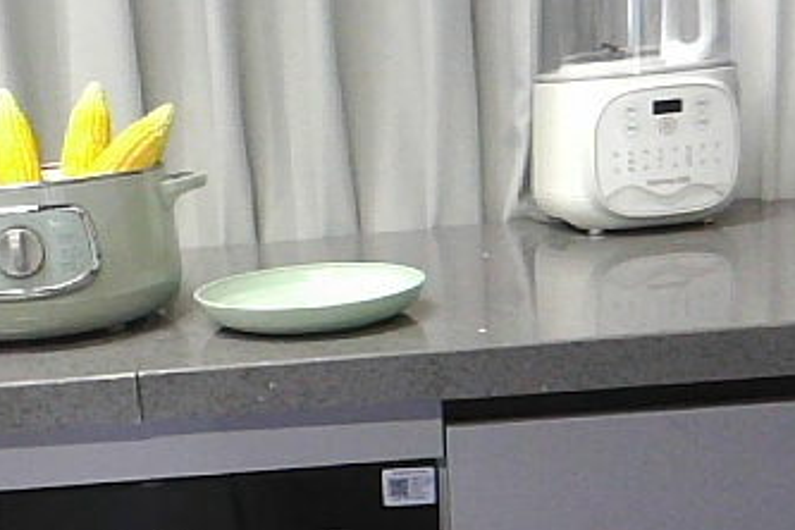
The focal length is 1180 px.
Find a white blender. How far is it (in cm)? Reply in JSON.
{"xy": [638, 58], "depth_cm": 127.1}
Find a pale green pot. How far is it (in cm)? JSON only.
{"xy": [32, 256], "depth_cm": 94.3}
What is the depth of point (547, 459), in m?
0.896
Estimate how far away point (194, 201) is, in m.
1.488
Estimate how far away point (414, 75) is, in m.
1.437
